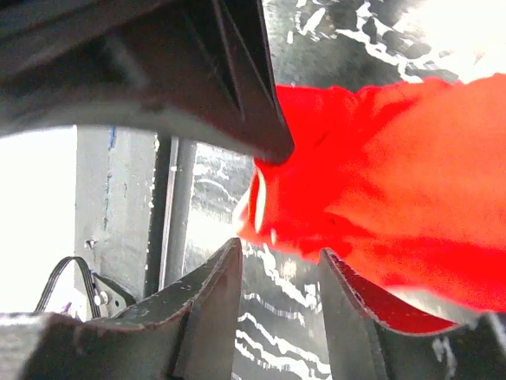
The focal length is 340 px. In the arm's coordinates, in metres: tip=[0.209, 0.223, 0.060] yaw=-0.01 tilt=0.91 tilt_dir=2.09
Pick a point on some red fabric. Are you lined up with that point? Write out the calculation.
Red fabric: pixel (424, 181)
Going straight down, the gripper lands at: (306, 244)
Error right in the image ≈ 0.053 m
Error up in the image ≈ 0.032 m
Image right, in the arm's axes = (cos(yaw), sin(yaw)) = (cos(-0.01), sin(-0.01)) = (1.000, -0.010)
Image up, in the arm's axes = (-sin(yaw), cos(yaw)) = (0.010, 1.000)
Move = error right · image right + error up · image up = 0.053 · (1.000, -0.010) + 0.032 · (0.010, 1.000) = (0.053, 0.031) m
Target = tip + move = (0.209, 0.223) + (0.053, 0.031) = (0.262, 0.254) m
Distance to move = √(0.053² + 0.031²) = 0.061 m
Lined up (within 0.02 m)? 0.061 ≥ 0.02, so no
